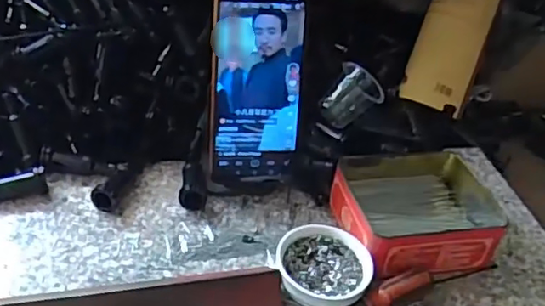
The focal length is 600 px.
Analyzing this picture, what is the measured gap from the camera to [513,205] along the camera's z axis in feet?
1.949

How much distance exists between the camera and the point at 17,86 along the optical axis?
0.546 meters

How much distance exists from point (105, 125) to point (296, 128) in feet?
0.591

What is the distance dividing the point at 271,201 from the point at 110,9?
0.816ft

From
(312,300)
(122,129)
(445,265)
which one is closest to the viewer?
(312,300)

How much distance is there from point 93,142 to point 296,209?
0.660 feet

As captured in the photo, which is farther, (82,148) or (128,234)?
(82,148)

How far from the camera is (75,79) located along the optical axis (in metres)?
0.551

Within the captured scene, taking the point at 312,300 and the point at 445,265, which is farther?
the point at 445,265

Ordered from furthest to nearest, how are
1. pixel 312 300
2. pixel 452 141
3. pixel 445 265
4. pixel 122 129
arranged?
pixel 452 141, pixel 122 129, pixel 445 265, pixel 312 300

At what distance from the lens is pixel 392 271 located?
0.481 meters

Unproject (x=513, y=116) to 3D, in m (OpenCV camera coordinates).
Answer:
(0.292, -0.044, 0.742)

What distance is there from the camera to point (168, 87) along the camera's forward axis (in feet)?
1.903

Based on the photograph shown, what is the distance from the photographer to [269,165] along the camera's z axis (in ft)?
1.766

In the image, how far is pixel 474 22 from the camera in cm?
70.2

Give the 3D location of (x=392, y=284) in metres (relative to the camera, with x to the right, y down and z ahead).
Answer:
(0.091, 0.100, 0.461)

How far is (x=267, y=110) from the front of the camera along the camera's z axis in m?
0.522

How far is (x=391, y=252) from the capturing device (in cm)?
47.5

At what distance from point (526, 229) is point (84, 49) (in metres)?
0.444

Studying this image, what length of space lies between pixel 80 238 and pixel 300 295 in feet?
0.604

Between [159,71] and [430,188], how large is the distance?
0.284 m

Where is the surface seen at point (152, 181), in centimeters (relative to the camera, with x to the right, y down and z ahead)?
(-11.0, 2.6, 54.9)

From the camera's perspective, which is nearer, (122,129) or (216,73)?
(216,73)
